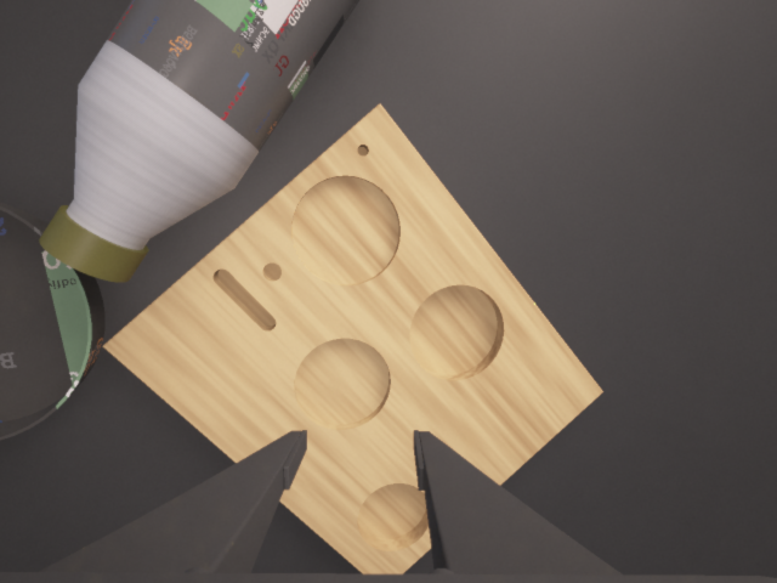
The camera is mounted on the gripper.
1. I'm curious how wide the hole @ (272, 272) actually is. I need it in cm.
0.8 centimetres
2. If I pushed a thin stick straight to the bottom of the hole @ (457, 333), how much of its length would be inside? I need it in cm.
0.8 centimetres
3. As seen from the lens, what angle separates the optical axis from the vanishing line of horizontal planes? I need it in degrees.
76 degrees
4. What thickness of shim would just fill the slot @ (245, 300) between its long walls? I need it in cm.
0.7 centimetres
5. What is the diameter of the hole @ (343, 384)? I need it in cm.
4.5 centimetres
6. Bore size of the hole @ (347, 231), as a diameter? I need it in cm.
4.8 centimetres
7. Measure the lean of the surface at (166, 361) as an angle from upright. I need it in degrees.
90 degrees
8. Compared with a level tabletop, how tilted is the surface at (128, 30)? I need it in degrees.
37 degrees
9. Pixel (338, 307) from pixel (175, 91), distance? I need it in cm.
10.1 centimetres
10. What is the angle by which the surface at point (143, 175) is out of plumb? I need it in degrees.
59 degrees
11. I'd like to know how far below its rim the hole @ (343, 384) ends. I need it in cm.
0.5 centimetres
